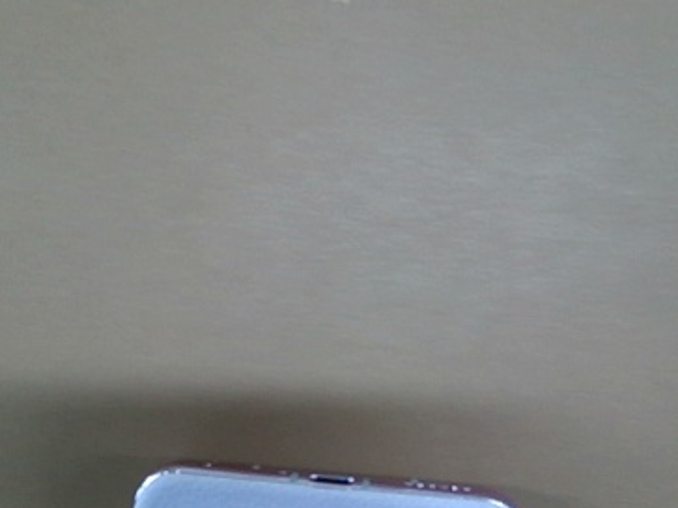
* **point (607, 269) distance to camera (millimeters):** 153
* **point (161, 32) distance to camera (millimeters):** 156
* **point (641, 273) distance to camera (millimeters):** 153
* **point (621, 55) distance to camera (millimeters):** 157
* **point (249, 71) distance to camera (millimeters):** 156
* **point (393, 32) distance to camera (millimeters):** 157
